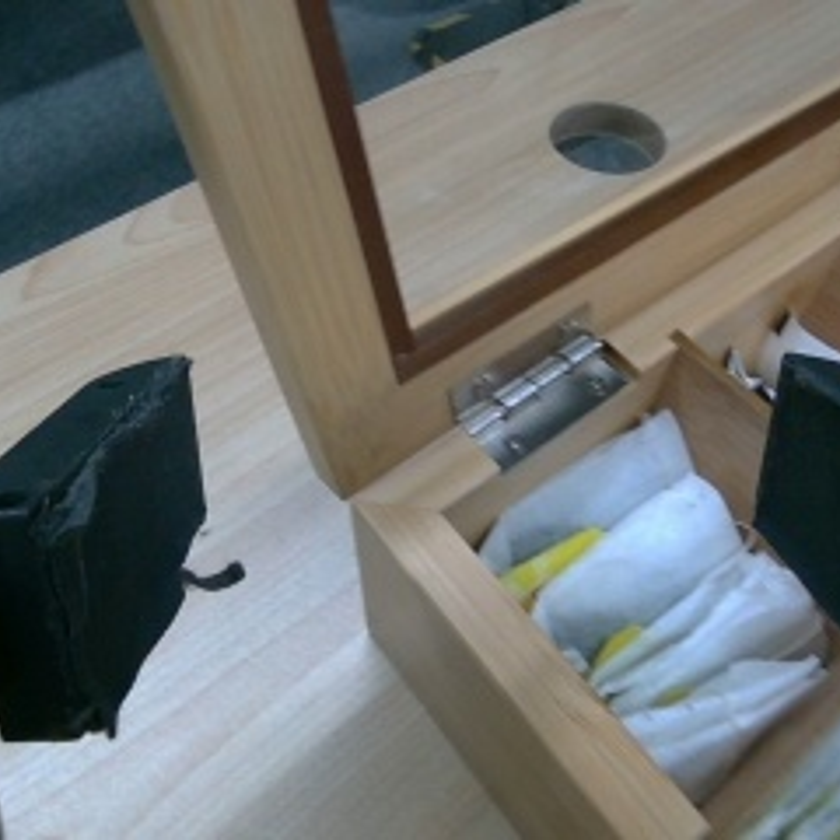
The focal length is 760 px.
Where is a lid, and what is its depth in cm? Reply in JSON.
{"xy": [432, 218], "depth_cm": 29.5}
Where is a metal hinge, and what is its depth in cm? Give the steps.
Location: (519, 404)
Endpoints: (513, 355), (561, 428)
Apparent size = √((561 - 513)² + (428 - 355)²) = 87 px
Actual size ≈ 1.8 cm
Depth = focal length × actual size / apparent size = 760 × 1.8 / 87 = 15.7 cm
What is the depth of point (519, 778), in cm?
14.6
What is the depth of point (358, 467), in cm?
14.3
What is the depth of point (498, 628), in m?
0.13
